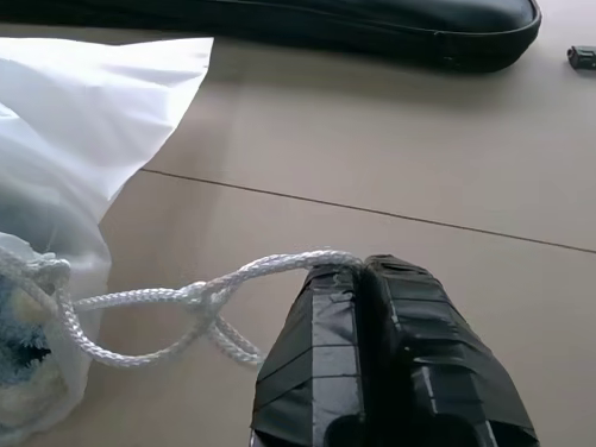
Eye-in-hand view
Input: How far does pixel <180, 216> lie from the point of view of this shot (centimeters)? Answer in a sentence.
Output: Along the camera's viewing axis, pixel <180, 216> is 22.2 cm out.
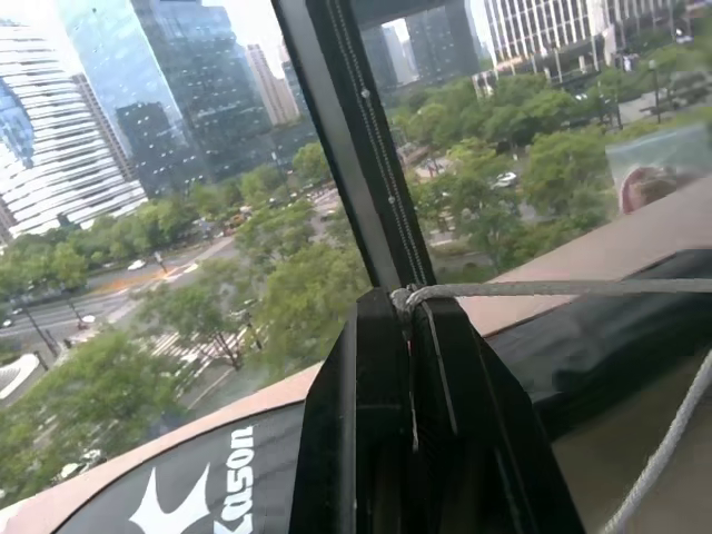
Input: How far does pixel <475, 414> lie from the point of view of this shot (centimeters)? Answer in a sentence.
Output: Along the camera's viewing axis, pixel <475, 414> is 6.2 cm out.
